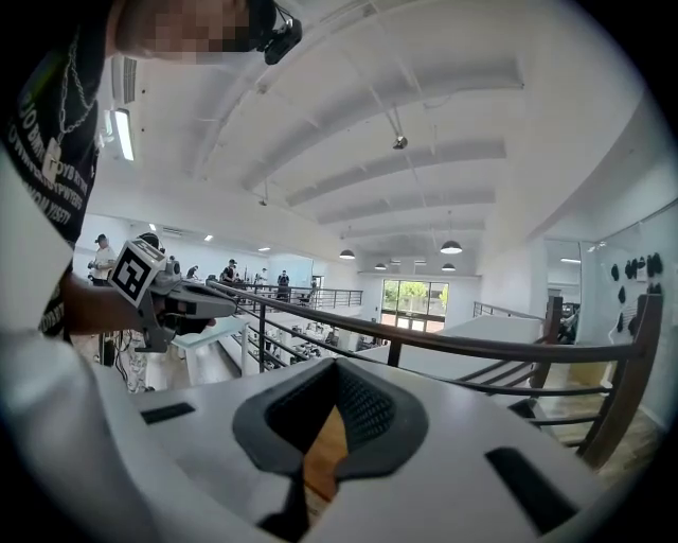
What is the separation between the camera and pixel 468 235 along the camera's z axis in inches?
188.02

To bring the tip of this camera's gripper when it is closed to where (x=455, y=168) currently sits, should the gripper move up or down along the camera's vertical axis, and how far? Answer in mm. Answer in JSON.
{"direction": "up", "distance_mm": 2280}

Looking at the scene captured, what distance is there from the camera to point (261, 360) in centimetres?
158.3

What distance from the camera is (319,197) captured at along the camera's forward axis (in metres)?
4.510

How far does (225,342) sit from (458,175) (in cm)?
559.4

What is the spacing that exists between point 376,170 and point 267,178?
255.1cm

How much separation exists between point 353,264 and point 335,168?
3.928 m

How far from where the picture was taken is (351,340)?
8.899 meters

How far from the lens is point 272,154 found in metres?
2.667

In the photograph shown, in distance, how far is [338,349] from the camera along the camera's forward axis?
3.374 feet

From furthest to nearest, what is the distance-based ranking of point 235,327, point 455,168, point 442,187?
point 442,187, point 455,168, point 235,327

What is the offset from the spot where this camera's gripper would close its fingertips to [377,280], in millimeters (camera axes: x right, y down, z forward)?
(1669, 121, 6584)

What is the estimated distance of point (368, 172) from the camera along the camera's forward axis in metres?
3.193

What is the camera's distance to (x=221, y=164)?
8.855 ft

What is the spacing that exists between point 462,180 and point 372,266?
4.479 meters

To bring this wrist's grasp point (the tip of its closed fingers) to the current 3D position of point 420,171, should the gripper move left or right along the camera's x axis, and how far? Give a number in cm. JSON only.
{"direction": "right", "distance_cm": 176.2}

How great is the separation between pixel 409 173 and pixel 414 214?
1.822 metres

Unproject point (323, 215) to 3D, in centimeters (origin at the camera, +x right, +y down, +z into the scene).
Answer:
(-54.3, -222.1, 565.0)

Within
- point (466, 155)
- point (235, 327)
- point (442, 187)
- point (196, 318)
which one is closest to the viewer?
point (196, 318)

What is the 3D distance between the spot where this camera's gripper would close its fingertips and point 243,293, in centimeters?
223.0

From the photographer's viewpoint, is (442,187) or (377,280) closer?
(442,187)

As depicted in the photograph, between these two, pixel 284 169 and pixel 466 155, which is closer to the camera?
pixel 466 155

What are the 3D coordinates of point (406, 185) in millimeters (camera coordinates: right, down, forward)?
(1672, -2255, 3477)

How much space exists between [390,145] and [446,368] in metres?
3.682

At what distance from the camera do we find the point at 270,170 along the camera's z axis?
116.47 inches

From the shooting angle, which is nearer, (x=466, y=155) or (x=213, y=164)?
(x=466, y=155)

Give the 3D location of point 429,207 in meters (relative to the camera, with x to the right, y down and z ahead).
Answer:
(2.491, -1.891, 3.852)
